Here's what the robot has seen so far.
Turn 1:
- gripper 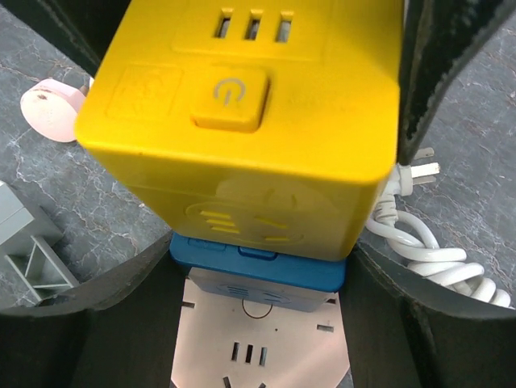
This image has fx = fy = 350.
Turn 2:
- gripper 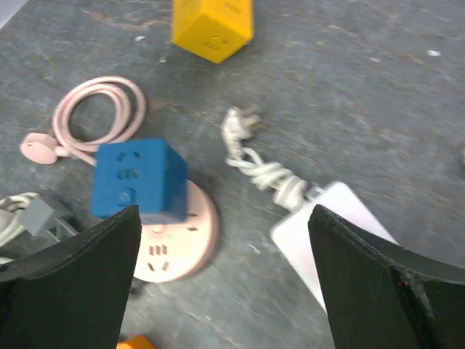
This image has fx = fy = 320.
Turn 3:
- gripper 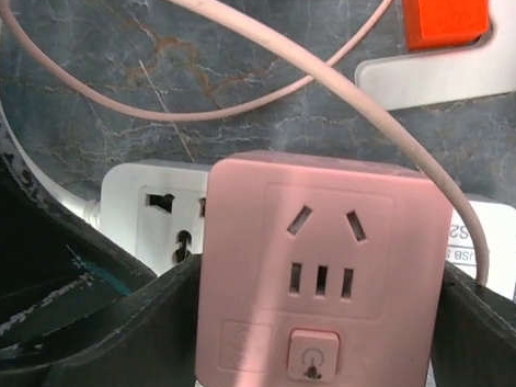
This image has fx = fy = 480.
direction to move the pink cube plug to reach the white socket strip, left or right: left
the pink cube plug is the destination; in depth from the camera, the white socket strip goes closer
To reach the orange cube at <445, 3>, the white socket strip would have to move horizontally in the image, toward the right.
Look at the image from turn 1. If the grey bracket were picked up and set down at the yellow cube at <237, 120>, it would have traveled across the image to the right.
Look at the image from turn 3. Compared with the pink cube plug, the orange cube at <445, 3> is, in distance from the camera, farther.
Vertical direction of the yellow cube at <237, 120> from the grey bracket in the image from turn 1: up
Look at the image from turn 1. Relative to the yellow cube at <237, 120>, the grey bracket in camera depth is farther.
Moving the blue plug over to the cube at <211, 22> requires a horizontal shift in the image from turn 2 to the right.
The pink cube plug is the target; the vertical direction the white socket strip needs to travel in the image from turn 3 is down.
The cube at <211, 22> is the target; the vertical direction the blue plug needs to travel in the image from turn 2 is up.
